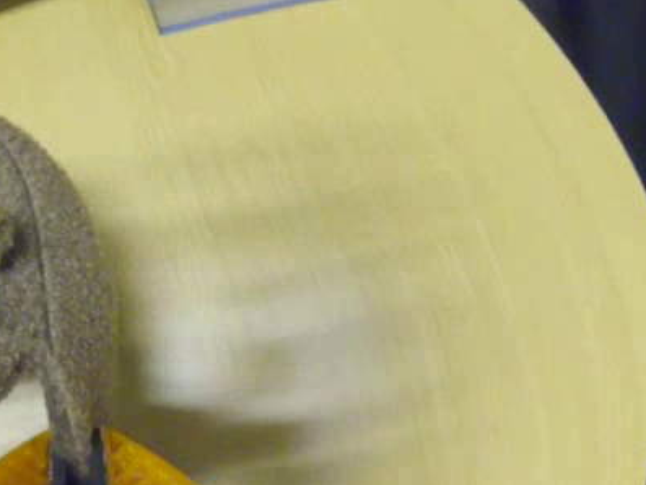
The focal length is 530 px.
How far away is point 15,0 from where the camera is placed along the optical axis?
31.1 cm

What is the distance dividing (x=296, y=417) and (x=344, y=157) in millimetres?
166

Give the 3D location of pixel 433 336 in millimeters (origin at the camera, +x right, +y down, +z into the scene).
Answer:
(64, 56, 277)

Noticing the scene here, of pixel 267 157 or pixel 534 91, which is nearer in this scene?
pixel 267 157

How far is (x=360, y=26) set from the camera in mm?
341

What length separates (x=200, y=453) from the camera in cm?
23.8

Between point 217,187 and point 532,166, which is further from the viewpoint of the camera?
point 532,166

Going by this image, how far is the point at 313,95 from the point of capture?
317 millimetres

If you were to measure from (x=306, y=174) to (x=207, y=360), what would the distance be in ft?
0.421

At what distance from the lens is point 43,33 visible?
1.004 ft

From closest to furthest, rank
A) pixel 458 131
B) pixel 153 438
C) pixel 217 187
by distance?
pixel 153 438 < pixel 217 187 < pixel 458 131

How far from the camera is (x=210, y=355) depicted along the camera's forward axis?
10.06 inches

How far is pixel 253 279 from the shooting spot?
27.3 centimetres

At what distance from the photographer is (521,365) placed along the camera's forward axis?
280 millimetres

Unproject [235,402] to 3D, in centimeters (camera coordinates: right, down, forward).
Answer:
(-3.8, 9.1, 25.0)

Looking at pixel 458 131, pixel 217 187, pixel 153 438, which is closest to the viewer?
pixel 153 438

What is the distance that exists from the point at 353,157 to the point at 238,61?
0.341ft

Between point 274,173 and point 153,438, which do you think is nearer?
point 153,438

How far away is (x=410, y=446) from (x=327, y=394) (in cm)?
5.9

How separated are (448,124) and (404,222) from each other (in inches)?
3.33

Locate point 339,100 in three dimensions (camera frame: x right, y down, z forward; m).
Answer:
(0.014, -0.099, 0.319)

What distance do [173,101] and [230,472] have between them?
24.6cm

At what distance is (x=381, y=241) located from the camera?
0.291m
